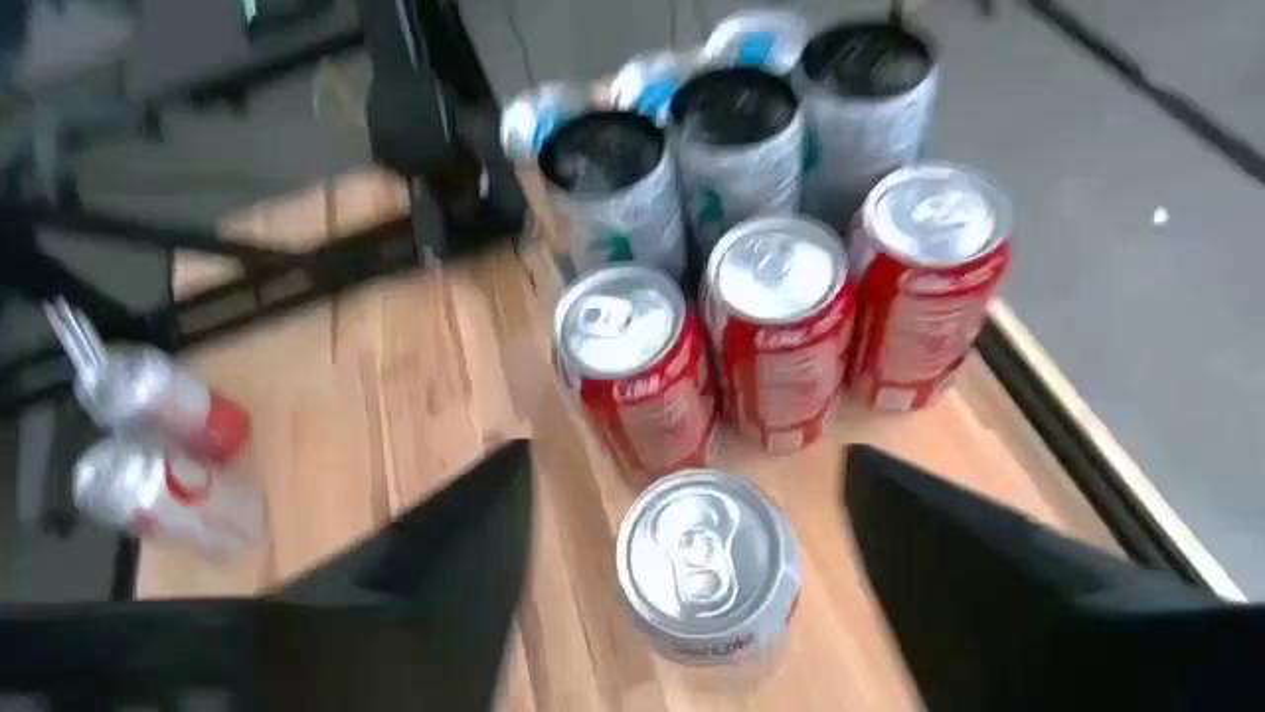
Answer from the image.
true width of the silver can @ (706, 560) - 6.0 cm
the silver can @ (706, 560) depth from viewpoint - 21.0 cm
